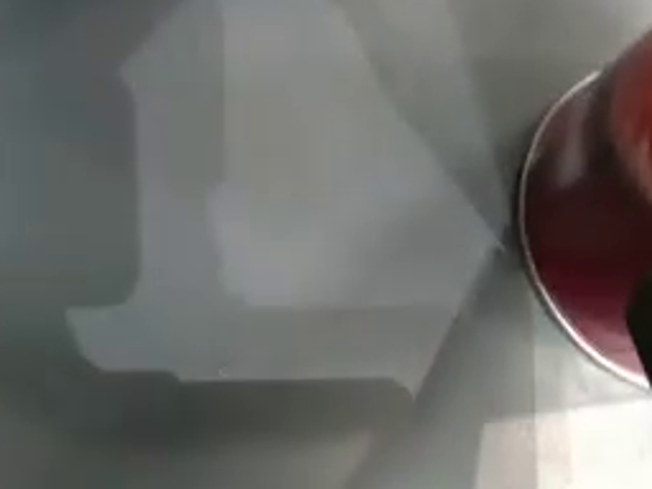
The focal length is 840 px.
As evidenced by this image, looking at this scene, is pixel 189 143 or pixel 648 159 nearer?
pixel 648 159

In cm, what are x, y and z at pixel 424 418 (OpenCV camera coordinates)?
(1.7, 3.2, 15.4)

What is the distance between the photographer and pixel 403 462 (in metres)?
0.151

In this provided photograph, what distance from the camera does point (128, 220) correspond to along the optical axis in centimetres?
15.3

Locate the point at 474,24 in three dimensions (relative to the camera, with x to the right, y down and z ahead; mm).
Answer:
(29, -43, 177)

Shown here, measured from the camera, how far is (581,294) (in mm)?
153

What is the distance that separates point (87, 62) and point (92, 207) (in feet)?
0.094

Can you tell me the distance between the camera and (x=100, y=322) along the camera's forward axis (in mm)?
147

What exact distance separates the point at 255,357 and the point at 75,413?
0.034 metres

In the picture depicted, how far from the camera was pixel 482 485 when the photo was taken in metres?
0.152

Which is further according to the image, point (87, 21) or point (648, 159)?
point (87, 21)

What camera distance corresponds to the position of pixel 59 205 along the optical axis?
151 mm

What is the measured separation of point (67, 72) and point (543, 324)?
102mm

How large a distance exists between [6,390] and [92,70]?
0.062 m

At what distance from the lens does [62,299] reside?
0.147m

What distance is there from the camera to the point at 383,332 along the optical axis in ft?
0.513

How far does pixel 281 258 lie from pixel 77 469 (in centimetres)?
5.3

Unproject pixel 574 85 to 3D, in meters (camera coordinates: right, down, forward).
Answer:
(0.049, -0.031, 0.177)

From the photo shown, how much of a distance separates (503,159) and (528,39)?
2.6 centimetres

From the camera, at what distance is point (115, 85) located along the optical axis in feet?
0.523

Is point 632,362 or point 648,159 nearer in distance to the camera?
point 648,159
